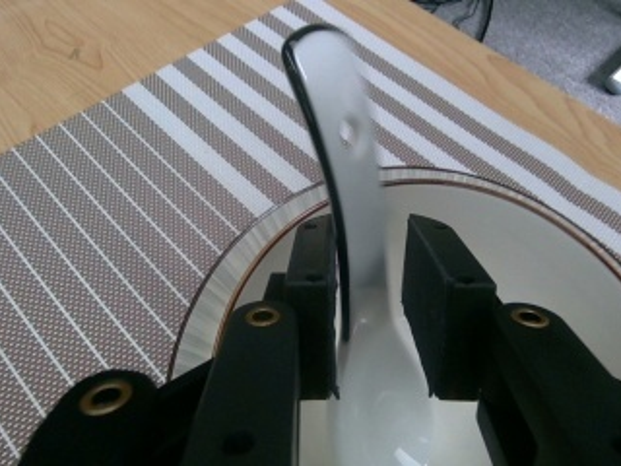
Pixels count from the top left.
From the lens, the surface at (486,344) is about 74 mm away.
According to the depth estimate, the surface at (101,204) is 208 mm from the camera.
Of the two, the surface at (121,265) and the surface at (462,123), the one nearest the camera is the surface at (121,265).
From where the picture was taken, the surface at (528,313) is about 70 mm away.
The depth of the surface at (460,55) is 271 mm.
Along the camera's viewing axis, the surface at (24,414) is 161 mm out.
